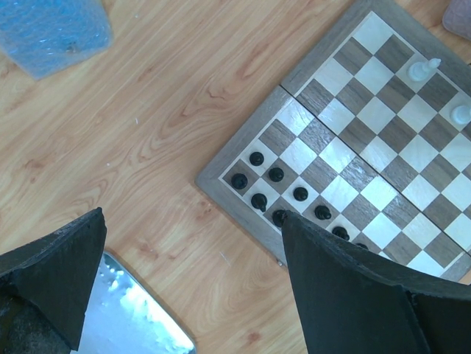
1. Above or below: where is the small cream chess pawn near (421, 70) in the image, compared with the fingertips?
above
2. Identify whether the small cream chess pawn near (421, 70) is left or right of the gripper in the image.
right
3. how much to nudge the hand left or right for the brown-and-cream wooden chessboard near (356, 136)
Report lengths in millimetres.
right: 175 millimetres
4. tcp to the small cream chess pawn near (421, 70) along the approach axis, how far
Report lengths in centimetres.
21.2 centimetres
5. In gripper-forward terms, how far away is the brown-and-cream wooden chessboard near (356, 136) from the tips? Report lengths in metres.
0.173 metres
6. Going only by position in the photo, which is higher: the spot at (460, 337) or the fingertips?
the fingertips
